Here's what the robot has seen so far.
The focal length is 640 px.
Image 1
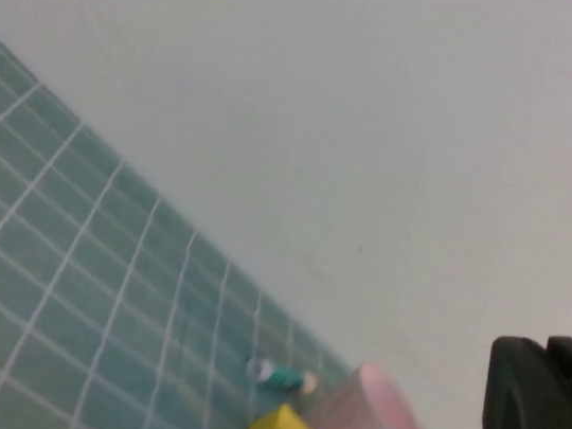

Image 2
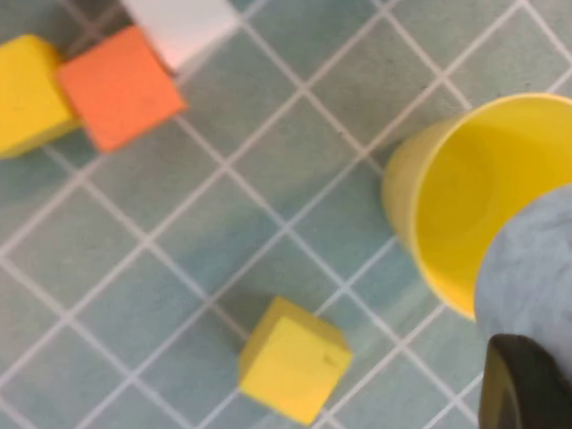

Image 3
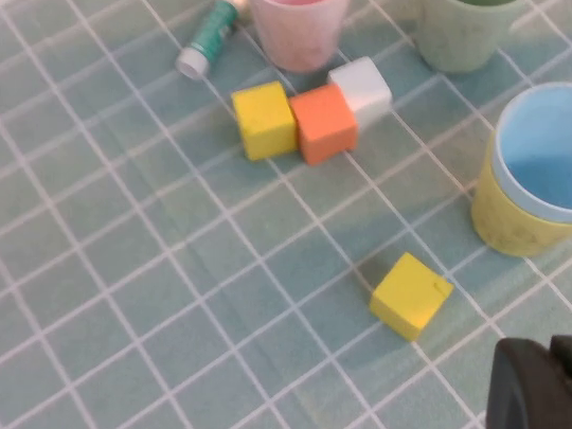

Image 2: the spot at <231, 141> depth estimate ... 28.2 centimetres
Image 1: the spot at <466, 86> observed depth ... 57.5 centimetres
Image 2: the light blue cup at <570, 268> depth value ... 12.1 centimetres
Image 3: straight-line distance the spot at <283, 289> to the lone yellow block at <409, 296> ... 8.4 centimetres
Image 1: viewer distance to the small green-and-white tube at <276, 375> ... 54.6 centimetres
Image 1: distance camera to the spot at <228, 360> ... 53.1 centimetres
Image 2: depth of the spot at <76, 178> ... 27.7 centimetres
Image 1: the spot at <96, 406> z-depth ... 38.7 centimetres
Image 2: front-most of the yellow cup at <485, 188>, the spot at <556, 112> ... the spot at <556, 112>
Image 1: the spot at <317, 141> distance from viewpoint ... 59.6 centimetres
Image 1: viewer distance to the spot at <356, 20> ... 54.7 centimetres
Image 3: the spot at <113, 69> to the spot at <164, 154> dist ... 8.3 centimetres
